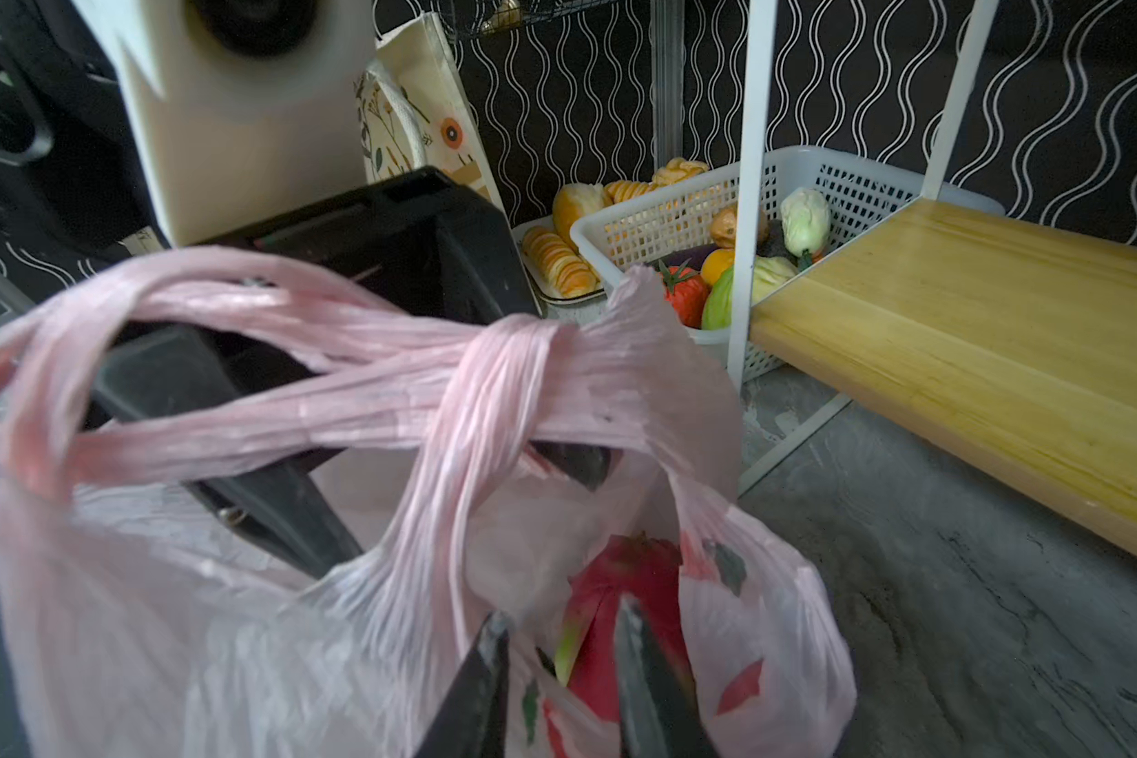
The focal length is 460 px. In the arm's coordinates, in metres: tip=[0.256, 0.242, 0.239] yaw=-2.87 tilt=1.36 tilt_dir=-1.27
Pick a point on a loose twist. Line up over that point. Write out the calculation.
Loose twist: at (511, 343)
Where the gripper would land: below the image
Offset right in the image ≈ -0.005 m
Offset up in the image ≈ 0.036 m
Image right, in the arm's axes = (cos(yaw), sin(yaw)) = (cos(-2.87), sin(-2.87)) = (-0.963, -0.268)
Image up, in the arm's axes = (-sin(yaw), cos(yaw)) = (0.268, -0.963)
Move = offset right * image right + offset up * image up = -0.005 * (-0.963, -0.268) + 0.036 * (0.268, -0.963) = (0.014, -0.033) m
Goal = tip + move = (0.256, 0.242) + (0.014, -0.033) = (0.270, 0.209) m
Length of the move = sqrt(0.014^2 + (-0.033)^2) = 0.036 m
Lined up already (within 0.02 m)? 0.036 >= 0.02, so no
